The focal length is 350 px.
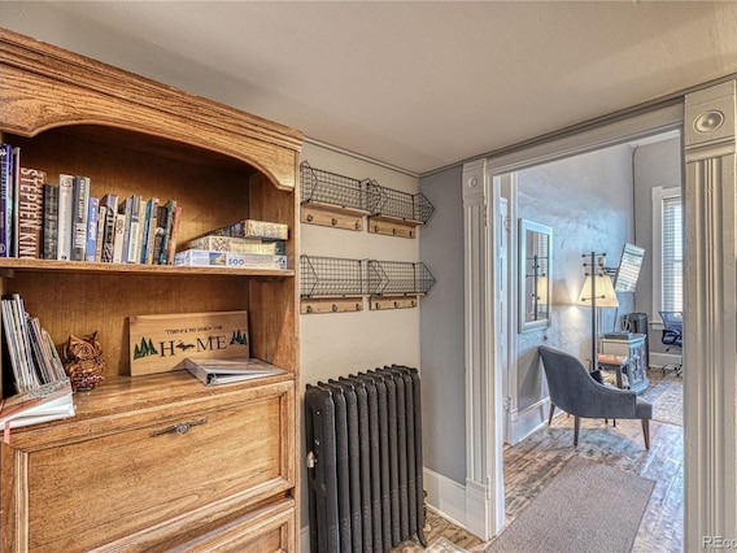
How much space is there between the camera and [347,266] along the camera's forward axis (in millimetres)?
2011

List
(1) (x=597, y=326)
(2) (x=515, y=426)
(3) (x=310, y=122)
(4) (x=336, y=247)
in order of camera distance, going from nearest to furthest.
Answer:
(3) (x=310, y=122) < (4) (x=336, y=247) < (2) (x=515, y=426) < (1) (x=597, y=326)

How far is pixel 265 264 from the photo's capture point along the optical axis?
131cm

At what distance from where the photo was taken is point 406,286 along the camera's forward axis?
2.31 metres

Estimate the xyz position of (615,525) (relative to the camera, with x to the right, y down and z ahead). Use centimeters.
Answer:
(149, 150, 213)

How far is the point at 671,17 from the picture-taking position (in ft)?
3.29

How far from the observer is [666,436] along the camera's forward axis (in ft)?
10.9

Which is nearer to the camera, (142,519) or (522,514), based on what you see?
(142,519)

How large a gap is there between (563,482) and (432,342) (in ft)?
4.92

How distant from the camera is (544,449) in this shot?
3.12 m

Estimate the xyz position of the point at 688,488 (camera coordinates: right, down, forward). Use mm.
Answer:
(1249, 829, 1371)

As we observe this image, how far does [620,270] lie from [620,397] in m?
2.95

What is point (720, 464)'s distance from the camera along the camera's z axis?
1.30m

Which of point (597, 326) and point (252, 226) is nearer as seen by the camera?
point (252, 226)

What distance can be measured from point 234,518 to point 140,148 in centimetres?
135

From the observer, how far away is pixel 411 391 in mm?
1996

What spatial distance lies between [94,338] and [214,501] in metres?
0.67

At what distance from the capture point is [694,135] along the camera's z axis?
1363mm

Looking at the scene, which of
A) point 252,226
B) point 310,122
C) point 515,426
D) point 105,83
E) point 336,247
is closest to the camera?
point 105,83

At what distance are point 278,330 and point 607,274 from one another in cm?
465

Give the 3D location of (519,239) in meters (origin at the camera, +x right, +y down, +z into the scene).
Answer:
(1.43, -0.35, 3.34)

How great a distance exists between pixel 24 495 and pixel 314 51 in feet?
4.68
